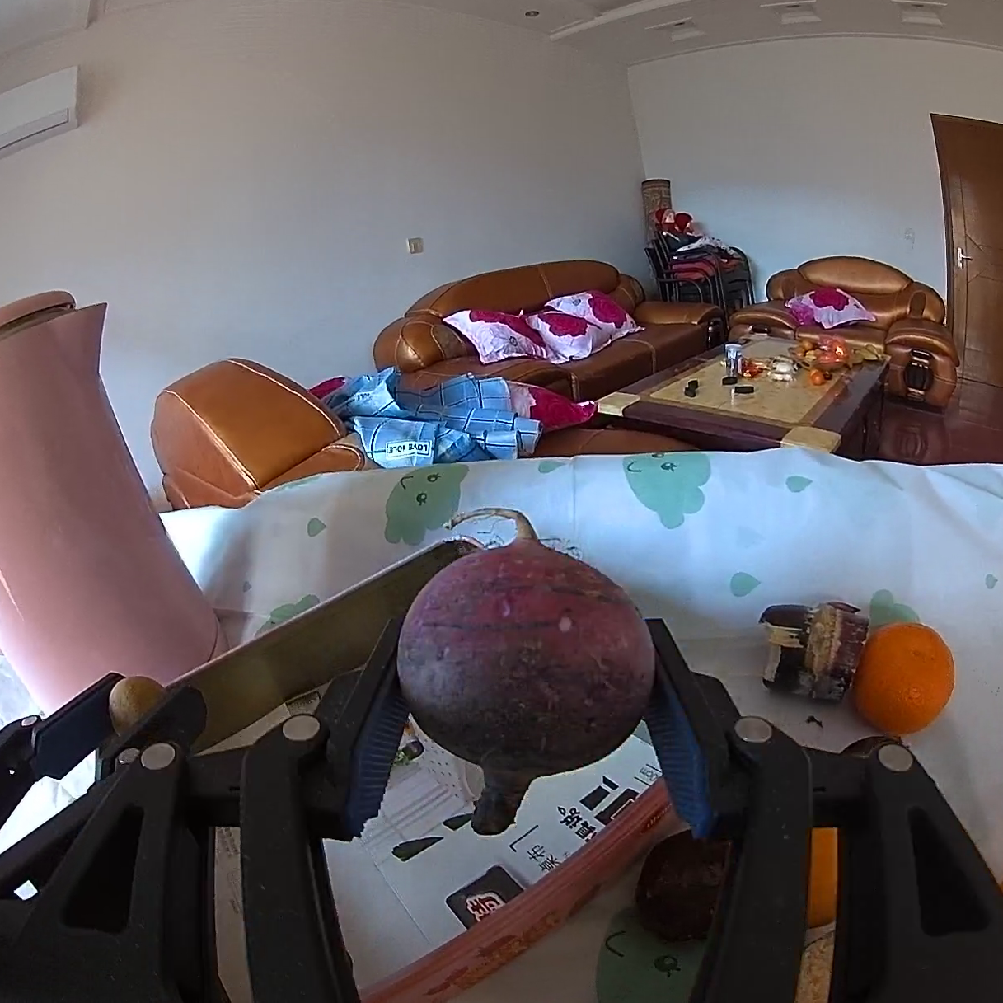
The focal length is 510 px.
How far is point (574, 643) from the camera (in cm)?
8.4
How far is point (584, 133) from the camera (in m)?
3.16
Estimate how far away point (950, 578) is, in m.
0.18
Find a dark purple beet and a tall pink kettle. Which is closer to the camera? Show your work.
Dark purple beet: pixel (523, 651), depth: about 8.2 cm
Tall pink kettle: pixel (93, 565), depth: about 17.4 cm
Compare the depths: 8.2 < 17.4
Answer: dark purple beet
